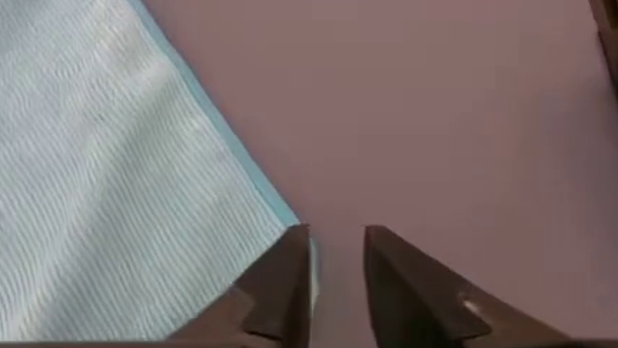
The depth offset of pixel x=311, y=138 relative to pixel x=401, y=259 is 3.6 inches.
In camera coordinates, pixel x=272, y=255 has a depth of 3.5 inches.
Pixel x=421, y=168 is at a depth of 7.1 inches.
Along the camera's viewing axis, pixel x=335, y=269 is 6.4 inches out.
In this image, the depth of pixel x=271, y=317 is roughly 2.5 inches.
The z-distance from the camera to pixel x=501, y=247 is 6.8 inches.
